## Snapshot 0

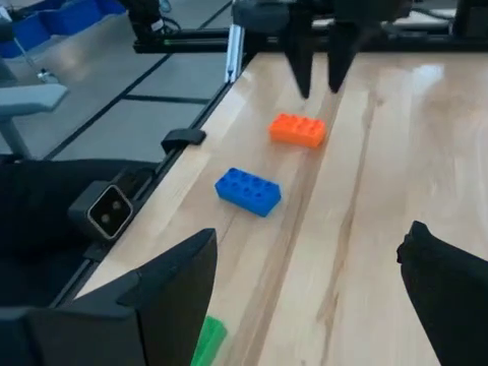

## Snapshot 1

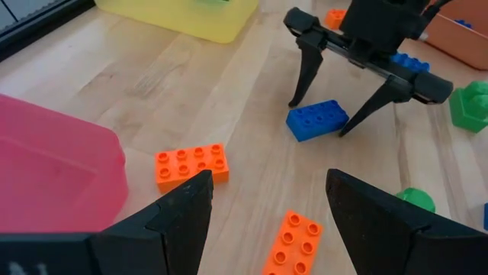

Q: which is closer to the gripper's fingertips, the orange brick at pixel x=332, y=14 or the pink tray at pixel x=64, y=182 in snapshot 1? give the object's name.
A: pink tray
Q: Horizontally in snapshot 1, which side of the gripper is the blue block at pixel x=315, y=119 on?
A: right
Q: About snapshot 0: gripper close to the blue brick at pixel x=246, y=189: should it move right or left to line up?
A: left
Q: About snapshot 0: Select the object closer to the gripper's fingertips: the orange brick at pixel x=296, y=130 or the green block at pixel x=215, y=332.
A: green block
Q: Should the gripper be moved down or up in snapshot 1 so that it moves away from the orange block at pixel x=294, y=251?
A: up
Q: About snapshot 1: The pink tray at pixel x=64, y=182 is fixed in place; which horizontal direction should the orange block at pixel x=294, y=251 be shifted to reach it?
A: left
